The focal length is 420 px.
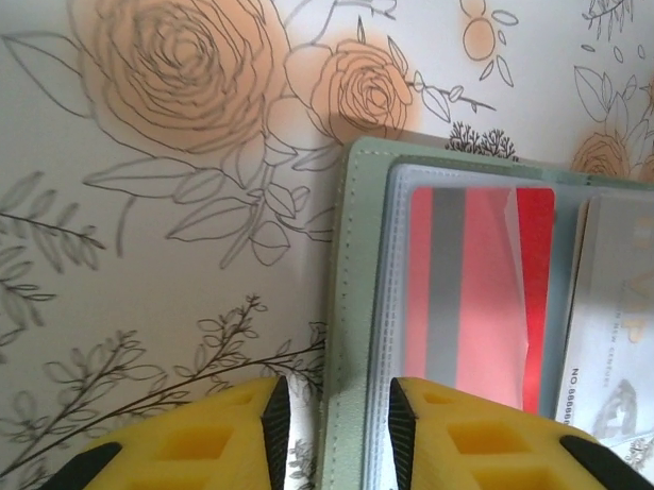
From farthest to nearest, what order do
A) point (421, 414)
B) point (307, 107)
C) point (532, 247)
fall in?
point (532, 247) → point (307, 107) → point (421, 414)

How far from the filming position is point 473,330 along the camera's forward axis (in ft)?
0.37

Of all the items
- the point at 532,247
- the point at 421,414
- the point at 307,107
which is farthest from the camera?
the point at 532,247

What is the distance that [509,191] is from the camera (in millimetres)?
111

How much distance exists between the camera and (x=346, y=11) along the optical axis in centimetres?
9.5

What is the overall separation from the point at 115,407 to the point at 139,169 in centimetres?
4.7

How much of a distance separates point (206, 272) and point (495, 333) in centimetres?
7.9

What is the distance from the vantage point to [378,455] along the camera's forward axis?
108mm

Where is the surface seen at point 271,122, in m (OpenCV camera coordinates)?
(-0.012, -0.027, 0.090)

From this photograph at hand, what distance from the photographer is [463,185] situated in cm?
10.4

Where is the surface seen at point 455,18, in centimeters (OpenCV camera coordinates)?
(3.5, -6.1, 11.0)

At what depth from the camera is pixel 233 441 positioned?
0.06 m

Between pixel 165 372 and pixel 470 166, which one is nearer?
pixel 165 372

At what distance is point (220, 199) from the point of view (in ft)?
0.28

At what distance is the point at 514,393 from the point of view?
121 mm

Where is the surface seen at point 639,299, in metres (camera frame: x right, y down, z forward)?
(0.112, 0.019, 0.146)

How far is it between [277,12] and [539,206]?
87mm

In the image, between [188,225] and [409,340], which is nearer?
[188,225]

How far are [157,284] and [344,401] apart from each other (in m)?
0.05

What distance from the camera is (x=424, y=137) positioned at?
110 mm

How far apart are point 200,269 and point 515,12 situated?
0.12 metres

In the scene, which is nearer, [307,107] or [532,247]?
[307,107]

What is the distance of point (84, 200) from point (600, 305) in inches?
5.95
